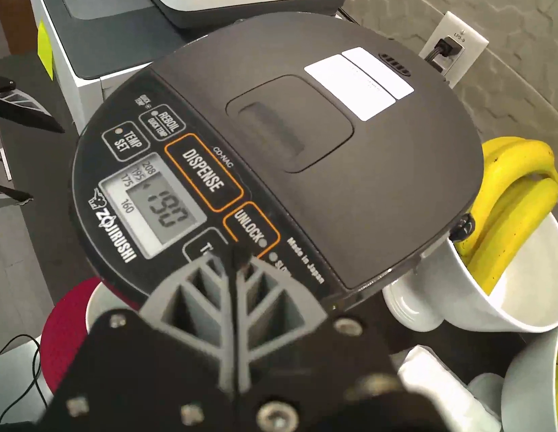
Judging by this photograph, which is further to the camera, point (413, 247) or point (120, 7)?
point (120, 7)

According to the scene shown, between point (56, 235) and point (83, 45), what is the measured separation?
0.264m

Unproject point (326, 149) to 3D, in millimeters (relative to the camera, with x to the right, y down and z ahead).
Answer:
(26, -35, 176)

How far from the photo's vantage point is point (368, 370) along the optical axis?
0.229ft

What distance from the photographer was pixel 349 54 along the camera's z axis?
22.5cm

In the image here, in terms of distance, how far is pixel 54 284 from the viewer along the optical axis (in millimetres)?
392

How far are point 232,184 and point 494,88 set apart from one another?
46.9cm

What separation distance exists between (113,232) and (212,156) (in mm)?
58

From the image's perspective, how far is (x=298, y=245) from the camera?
150 millimetres

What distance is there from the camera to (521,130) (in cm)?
44.2

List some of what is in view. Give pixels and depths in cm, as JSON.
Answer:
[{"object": "DISPENSE button", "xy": [204, 172], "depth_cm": 15.2}]

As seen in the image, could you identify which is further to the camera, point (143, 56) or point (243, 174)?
point (143, 56)

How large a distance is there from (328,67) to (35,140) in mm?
503

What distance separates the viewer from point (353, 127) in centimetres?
19.0

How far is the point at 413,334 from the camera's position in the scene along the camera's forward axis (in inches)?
20.49

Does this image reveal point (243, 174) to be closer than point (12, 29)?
Yes

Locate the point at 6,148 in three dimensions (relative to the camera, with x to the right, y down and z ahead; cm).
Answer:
(-44.2, -10.1, 44.6)

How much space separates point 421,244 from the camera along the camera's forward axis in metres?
0.176
